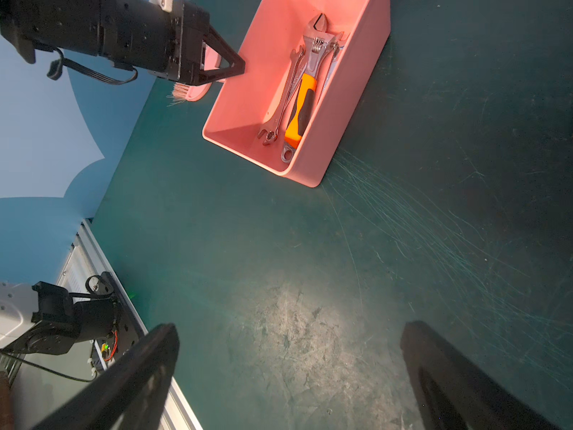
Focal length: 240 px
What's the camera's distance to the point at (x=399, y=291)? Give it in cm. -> 24.1cm
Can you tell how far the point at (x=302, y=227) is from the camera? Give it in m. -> 0.307m
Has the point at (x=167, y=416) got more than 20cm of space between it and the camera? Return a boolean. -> true
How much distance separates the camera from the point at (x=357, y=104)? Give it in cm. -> 30.3cm
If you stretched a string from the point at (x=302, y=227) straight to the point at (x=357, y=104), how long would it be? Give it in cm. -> 16.1cm
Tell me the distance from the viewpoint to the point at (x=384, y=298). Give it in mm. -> 246mm
